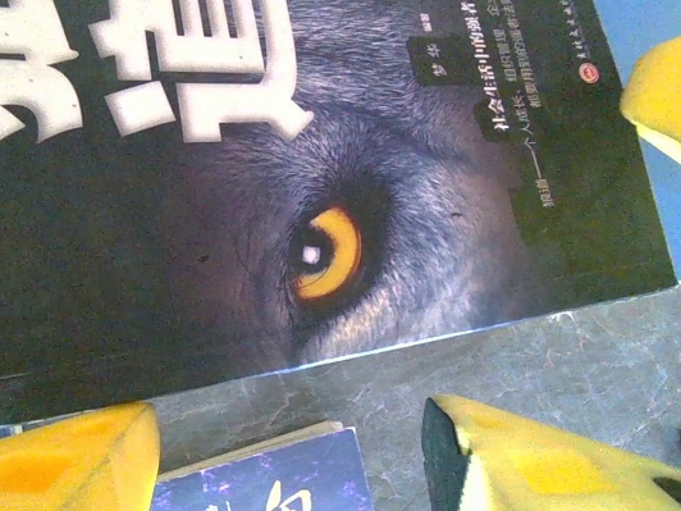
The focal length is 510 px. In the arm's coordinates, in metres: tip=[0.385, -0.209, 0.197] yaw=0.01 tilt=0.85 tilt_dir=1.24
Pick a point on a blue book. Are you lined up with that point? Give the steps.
Blue book: pixel (302, 491)
Going straight down, the gripper lands at: (169, 416)
Offset right in the picture: about 0.062 m
Offset up in the picture: about -0.035 m
Picture right, in the arm's axes = (cos(yaw), sin(yaw)) = (cos(0.01), sin(0.01)) = (1.000, 0.010)
Picture up, in the arm's axes = (-sin(yaw), cos(yaw)) = (-0.010, 1.000)
Move = offset right * picture right + offset up * picture up = 0.062 * (1.000, 0.010) + (-0.035) * (-0.010, 1.000) = (0.062, -0.034) m
New position = tip + move = (0.385, -0.209) + (0.062, -0.034) = (0.447, -0.243) m
Length of the move = sqrt(0.062^2 + (-0.034)^2) = 0.071 m
Lined up (within 0.02 m)? 0.071 >= 0.02, so no
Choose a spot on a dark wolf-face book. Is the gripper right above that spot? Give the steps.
Dark wolf-face book: pixel (461, 190)
Going straight down, the gripper lands at: (169, 416)
Offset right in the picture: about 0.043 m
Offset up in the picture: about 0.052 m
Picture right, in the arm's axes = (cos(yaw), sin(yaw)) = (cos(0.01), sin(0.01)) = (1.000, 0.010)
Picture up, in the arm's axes = (-sin(yaw), cos(yaw)) = (-0.010, 1.000)
Move = offset right * picture right + offset up * picture up = 0.043 * (1.000, 0.010) + 0.052 * (-0.010, 1.000) = (0.042, 0.052) m
New position = tip + move = (0.385, -0.209) + (0.042, 0.052) = (0.427, -0.157) m
Length of the move = sqrt(0.042^2 + 0.052^2) = 0.067 m
Lined up (within 0.02 m)? 0.067 >= 0.02, so no
